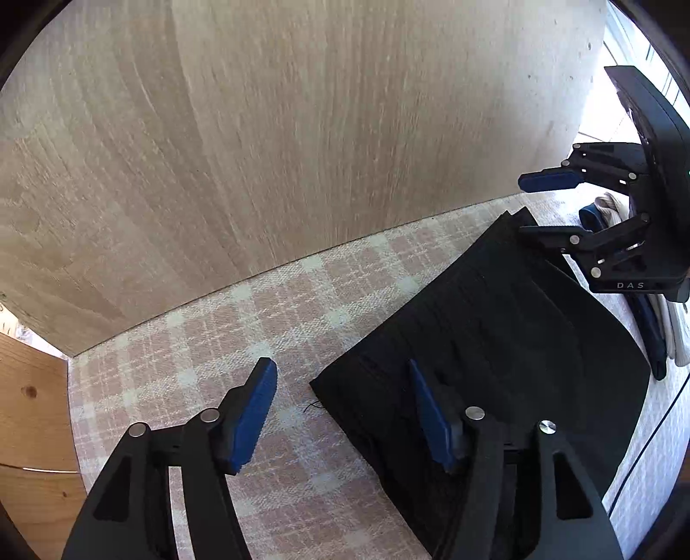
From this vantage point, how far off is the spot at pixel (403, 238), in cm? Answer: 19.0
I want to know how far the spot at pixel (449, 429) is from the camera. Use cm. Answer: 7.0
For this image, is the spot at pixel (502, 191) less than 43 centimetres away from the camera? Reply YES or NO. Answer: YES
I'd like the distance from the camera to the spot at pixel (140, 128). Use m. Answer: 0.066
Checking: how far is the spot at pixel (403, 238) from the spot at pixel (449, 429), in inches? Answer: 5.7
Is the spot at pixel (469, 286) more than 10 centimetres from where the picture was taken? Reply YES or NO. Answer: YES
